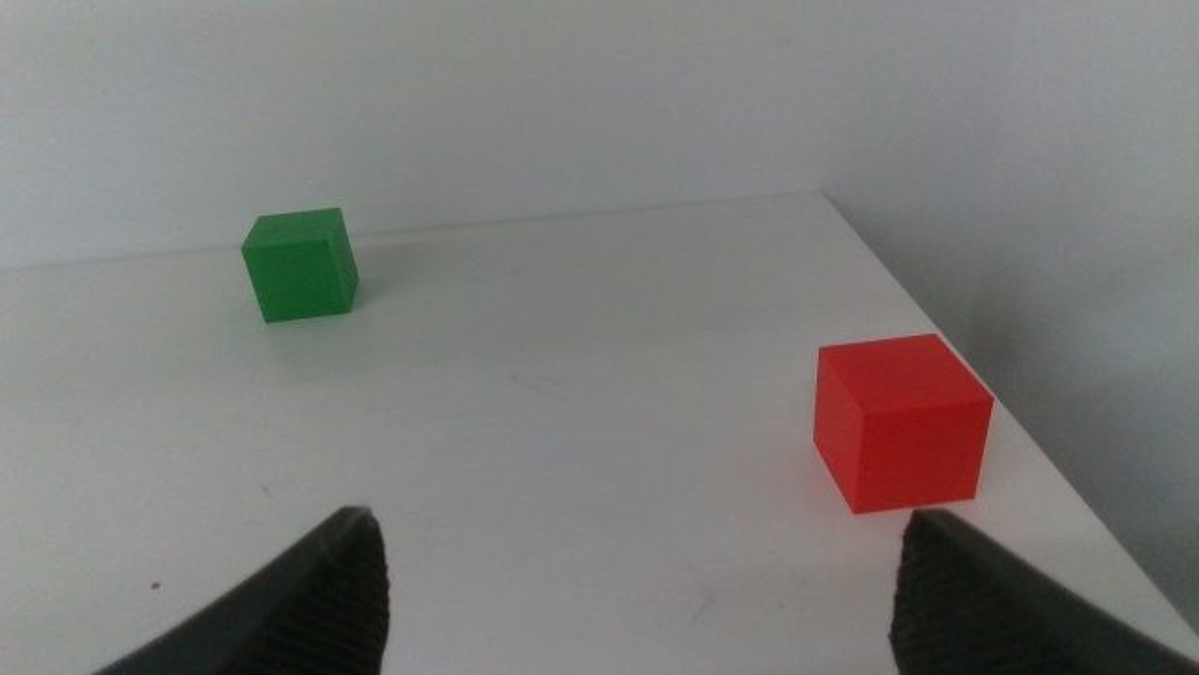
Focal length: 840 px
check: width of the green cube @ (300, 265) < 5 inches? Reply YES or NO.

YES

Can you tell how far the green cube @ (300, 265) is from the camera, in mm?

508 millimetres

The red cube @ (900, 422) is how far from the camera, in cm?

31.5 centimetres

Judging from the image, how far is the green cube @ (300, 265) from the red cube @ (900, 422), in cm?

35.4 centimetres

